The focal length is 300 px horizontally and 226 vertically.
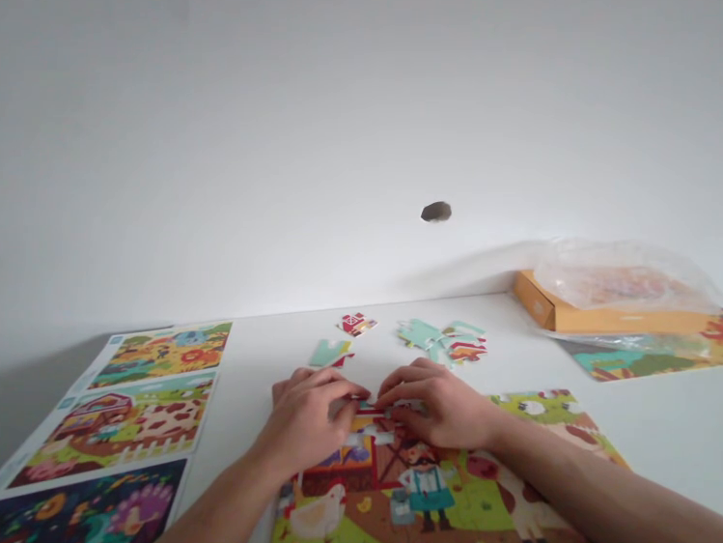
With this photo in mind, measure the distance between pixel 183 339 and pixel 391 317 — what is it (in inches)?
12.60

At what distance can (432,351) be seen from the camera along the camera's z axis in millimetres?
416

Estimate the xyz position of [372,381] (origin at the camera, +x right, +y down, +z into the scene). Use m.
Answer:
(0.015, 0.175, 0.374)

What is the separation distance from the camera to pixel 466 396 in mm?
292

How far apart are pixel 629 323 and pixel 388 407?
365 millimetres

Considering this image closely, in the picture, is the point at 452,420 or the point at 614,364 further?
the point at 614,364

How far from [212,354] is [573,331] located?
20.00 inches

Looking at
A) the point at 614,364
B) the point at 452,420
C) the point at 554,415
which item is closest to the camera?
the point at 452,420

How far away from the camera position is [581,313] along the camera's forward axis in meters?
0.400

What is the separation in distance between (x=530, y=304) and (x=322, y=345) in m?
0.333

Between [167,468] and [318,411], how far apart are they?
160mm

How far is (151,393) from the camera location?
0.397 metres

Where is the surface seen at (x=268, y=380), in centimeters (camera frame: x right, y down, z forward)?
(-11.5, 17.8, 39.8)

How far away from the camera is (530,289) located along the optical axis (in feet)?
1.520

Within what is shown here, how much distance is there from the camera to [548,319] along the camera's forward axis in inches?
16.47

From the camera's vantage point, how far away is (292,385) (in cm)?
34.6

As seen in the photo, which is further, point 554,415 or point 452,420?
point 554,415

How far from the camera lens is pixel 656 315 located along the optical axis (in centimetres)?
39.8

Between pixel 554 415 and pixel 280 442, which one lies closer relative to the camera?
pixel 280 442

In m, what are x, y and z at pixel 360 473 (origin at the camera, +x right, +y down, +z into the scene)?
(0.001, 0.242, 0.289)

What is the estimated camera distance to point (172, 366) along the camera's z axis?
0.436 metres

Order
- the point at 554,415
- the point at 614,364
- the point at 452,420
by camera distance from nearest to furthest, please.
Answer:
the point at 452,420 → the point at 554,415 → the point at 614,364

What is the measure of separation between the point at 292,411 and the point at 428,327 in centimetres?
24.5
